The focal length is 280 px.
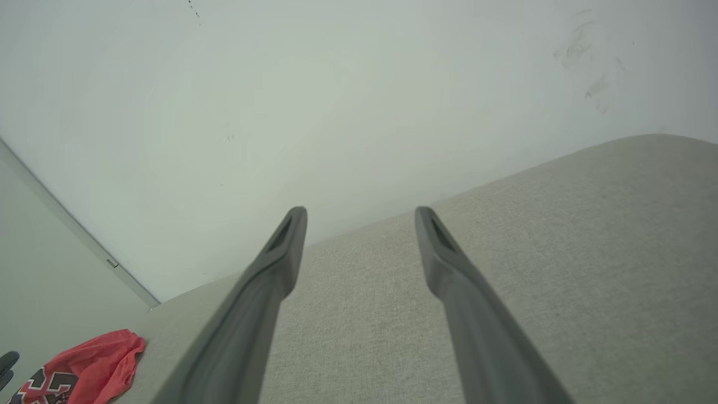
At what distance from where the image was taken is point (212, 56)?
58.2cm

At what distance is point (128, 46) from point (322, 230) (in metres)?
0.620

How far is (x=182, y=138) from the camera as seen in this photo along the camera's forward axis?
0.674 m

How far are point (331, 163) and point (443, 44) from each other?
0.340 meters

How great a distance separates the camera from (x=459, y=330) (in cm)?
7.1

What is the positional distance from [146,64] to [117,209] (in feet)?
1.520

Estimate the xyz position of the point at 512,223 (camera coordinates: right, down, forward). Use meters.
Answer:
(0.187, 0.030, 0.332)

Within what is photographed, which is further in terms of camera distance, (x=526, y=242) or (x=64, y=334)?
(x=64, y=334)

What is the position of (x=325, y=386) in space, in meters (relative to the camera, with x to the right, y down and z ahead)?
(-0.032, 0.176, 0.254)

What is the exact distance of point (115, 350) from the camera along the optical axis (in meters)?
0.443

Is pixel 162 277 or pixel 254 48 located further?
pixel 162 277

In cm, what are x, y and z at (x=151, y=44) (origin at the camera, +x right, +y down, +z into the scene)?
(-45.7, -34.1, 58.3)

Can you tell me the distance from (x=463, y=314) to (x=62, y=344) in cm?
111.6

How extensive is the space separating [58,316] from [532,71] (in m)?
1.325

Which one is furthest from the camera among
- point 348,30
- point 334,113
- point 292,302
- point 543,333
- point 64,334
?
point 64,334

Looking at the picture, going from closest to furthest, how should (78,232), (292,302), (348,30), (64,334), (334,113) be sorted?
(292,302) < (348,30) < (334,113) < (64,334) < (78,232)

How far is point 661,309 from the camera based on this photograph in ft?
0.621

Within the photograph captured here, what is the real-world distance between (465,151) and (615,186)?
316mm

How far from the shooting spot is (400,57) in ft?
1.776

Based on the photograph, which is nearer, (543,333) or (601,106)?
(543,333)

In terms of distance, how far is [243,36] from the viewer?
1.827 feet

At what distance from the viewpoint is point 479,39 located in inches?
20.13

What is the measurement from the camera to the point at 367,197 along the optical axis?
0.687m
